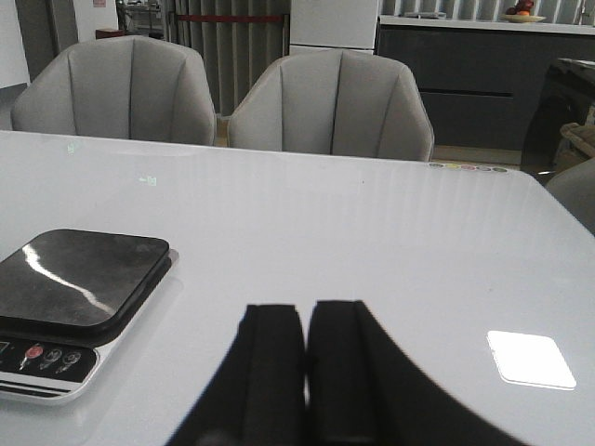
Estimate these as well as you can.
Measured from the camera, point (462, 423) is 7.0 centimetres away.
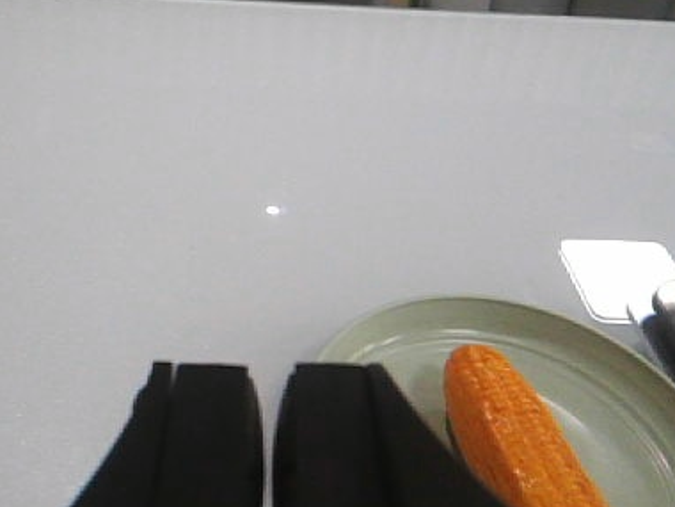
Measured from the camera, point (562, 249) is 58.2 centimetres away.
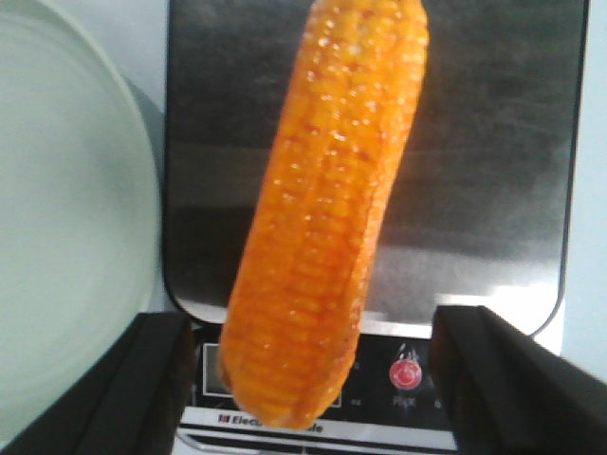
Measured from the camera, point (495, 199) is 15.5 centimetres away.
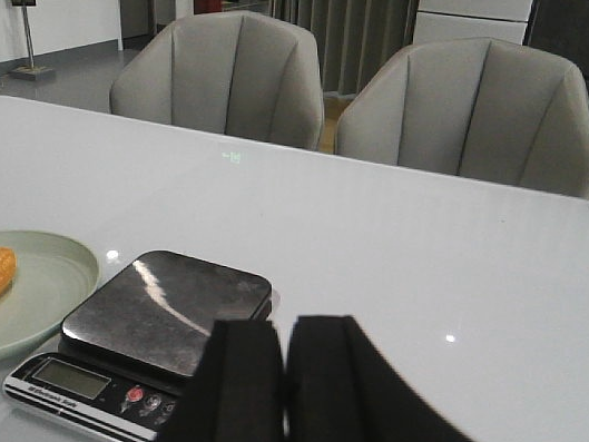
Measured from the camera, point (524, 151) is 108.8 centimetres away.
